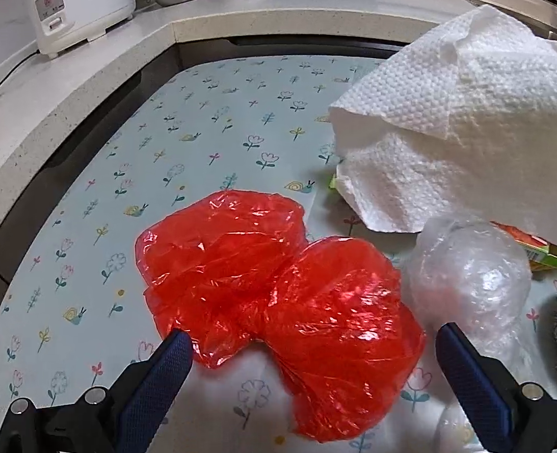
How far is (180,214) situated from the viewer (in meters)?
0.141

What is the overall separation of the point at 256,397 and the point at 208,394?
0.026m

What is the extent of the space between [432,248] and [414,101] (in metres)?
0.075

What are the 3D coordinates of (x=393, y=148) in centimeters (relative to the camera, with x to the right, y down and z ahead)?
(6.0, -4.2, 15.5)

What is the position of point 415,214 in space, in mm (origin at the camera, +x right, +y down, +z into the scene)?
(74, -7, 159)

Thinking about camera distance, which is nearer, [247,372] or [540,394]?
[540,394]

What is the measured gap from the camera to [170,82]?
1.388 ft

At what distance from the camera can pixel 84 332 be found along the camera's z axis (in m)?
0.175

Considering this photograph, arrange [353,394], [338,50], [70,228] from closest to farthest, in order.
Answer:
[353,394] → [70,228] → [338,50]

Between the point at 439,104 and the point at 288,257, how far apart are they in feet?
0.336

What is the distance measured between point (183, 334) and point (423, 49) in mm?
175

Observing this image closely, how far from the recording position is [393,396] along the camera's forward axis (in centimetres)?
11.4

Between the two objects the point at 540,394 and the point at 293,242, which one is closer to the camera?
the point at 540,394

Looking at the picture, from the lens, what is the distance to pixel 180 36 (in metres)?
0.434

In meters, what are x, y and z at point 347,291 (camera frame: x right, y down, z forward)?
(0.027, 0.026, 0.120)

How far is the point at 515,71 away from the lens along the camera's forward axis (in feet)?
0.323

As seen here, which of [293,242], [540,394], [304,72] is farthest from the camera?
[304,72]

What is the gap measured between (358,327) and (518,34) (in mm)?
181

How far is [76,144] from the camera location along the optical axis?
298mm

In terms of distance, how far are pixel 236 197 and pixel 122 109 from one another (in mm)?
321

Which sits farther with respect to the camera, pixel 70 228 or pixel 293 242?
pixel 70 228

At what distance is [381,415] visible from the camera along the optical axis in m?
0.113

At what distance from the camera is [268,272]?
13.2cm
